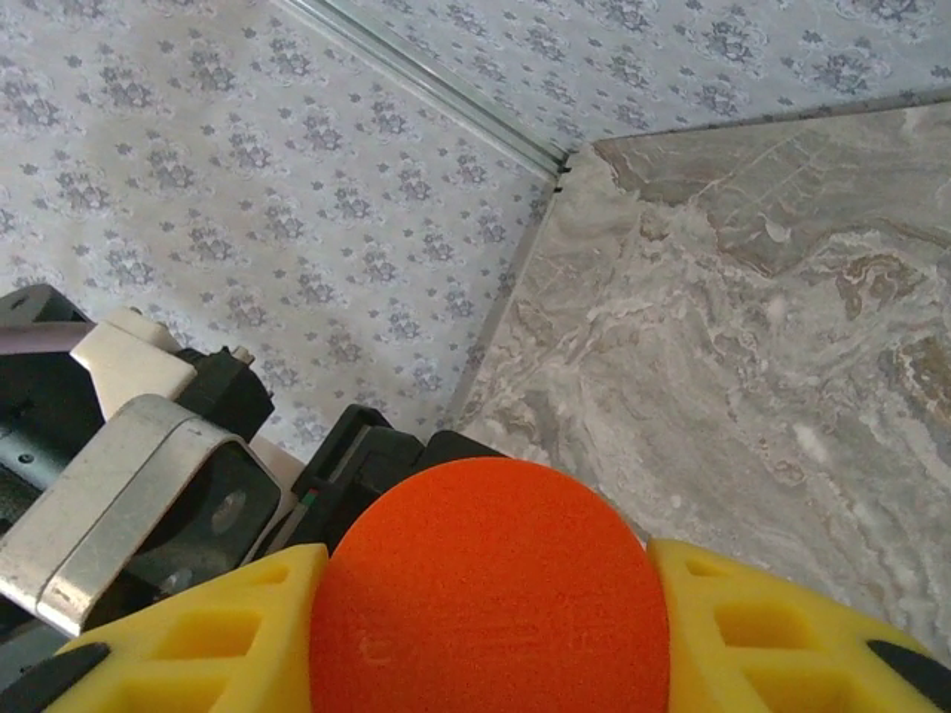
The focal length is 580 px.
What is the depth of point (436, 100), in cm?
74.3
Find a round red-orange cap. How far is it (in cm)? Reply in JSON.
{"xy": [491, 587], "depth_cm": 7.8}
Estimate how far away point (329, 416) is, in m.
0.77
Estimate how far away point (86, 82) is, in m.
0.58
